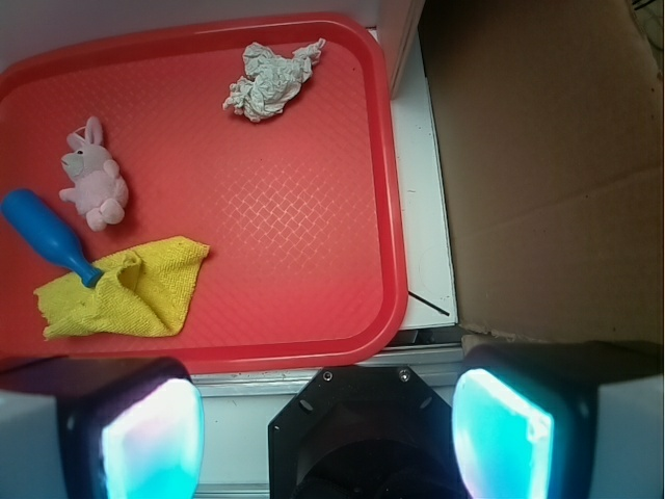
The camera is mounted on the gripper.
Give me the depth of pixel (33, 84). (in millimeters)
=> 315
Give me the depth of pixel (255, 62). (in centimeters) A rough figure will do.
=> 29
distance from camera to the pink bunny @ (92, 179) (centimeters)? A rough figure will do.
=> 27
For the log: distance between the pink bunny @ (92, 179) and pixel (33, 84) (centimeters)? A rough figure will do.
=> 16
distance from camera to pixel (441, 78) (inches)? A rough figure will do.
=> 11
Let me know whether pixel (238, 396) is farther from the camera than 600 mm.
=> no
